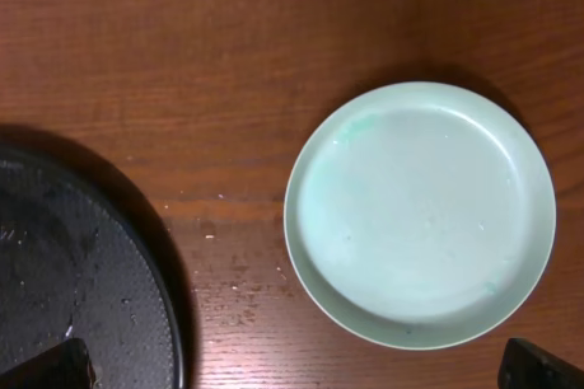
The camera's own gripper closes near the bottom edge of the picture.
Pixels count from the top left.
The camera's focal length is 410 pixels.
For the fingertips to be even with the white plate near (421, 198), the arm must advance 22.4 cm.
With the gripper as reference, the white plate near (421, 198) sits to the right.
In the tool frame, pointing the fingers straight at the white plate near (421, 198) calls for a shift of 10.0 cm to the right and 4.3 cm down.
